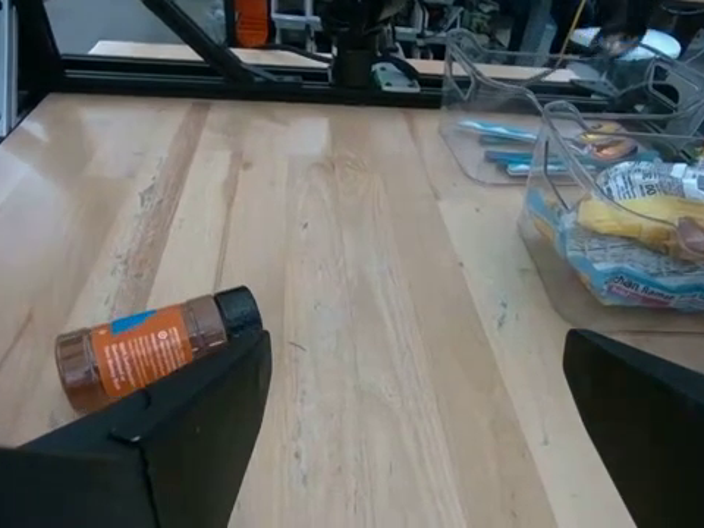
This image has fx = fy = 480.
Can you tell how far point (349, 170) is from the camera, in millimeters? The depth is 481 mm.
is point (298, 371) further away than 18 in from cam no
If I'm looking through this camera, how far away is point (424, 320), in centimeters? About 33.4 cm from the camera.
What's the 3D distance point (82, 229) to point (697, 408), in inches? Around 16.3 in, point to point.
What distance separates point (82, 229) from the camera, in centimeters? I'd say 38.2 cm.
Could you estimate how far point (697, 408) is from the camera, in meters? Point (697, 408) sits about 0.066 m away.
